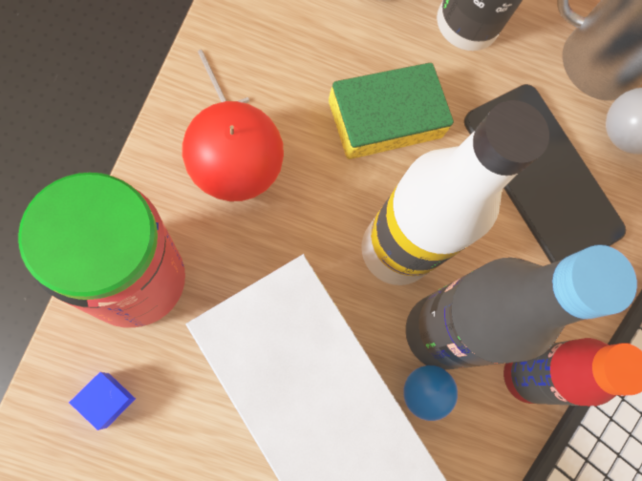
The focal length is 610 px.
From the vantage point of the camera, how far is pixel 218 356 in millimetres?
362

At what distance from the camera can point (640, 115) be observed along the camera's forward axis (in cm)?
48.7

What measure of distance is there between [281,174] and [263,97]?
6.8cm

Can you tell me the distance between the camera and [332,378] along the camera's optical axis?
0.366 m

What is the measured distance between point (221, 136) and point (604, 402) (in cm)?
30.7

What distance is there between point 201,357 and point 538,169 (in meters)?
0.316

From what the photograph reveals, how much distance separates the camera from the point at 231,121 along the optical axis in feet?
1.403

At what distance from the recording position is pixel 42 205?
1.079 ft

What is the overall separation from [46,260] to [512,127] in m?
0.241

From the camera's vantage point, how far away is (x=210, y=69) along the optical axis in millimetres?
505

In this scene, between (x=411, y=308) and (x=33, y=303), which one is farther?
(x=33, y=303)

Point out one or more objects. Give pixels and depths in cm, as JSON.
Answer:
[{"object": "bottle", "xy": [517, 307], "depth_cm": 30.4}, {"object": "cube", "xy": [102, 401], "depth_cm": 41.3}]

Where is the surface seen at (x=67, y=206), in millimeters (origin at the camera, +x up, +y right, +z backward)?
(18, -134, -330)

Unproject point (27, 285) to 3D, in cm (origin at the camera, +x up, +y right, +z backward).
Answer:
(-8.1, -52.4, -111.8)

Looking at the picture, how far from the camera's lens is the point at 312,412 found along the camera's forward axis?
36.0cm

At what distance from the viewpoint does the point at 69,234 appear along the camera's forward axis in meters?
0.327
